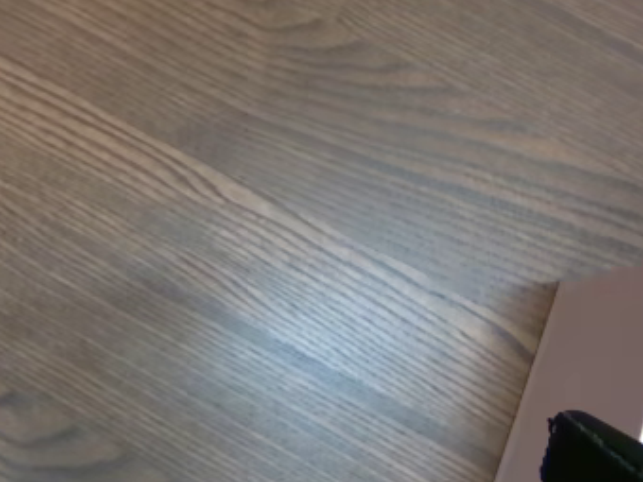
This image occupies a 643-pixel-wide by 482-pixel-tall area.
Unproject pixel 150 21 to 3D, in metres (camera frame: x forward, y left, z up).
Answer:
(0.368, 0.107, 0.137)

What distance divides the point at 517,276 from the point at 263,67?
0.200 metres

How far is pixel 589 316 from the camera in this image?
34.2cm

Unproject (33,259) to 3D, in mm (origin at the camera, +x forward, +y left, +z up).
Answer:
(328, 161, -11)

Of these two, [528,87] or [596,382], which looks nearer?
[596,382]

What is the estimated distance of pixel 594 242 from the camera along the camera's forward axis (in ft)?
1.308

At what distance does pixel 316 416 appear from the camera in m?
0.345

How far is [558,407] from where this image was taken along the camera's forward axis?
330 millimetres

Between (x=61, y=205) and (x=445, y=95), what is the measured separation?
0.805 feet

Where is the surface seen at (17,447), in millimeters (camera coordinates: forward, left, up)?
(310, 160, -109)

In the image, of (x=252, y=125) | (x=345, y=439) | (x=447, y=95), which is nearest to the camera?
(x=345, y=439)

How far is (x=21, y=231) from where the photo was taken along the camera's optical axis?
33.0 centimetres

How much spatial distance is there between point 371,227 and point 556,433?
27.5 cm

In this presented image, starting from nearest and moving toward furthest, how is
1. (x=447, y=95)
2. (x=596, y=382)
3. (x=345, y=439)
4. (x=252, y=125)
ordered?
(x=596, y=382) → (x=345, y=439) → (x=252, y=125) → (x=447, y=95)

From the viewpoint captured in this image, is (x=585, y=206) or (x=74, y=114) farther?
(x=585, y=206)

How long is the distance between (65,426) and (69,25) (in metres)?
0.236

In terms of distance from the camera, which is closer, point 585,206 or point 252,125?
point 252,125

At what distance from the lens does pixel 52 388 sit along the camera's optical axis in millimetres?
318

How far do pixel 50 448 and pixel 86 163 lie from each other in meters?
0.158

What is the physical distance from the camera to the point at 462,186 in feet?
1.275

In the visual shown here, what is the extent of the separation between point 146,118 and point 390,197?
15.4 cm

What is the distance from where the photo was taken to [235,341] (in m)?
0.343

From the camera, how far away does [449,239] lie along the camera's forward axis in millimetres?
380
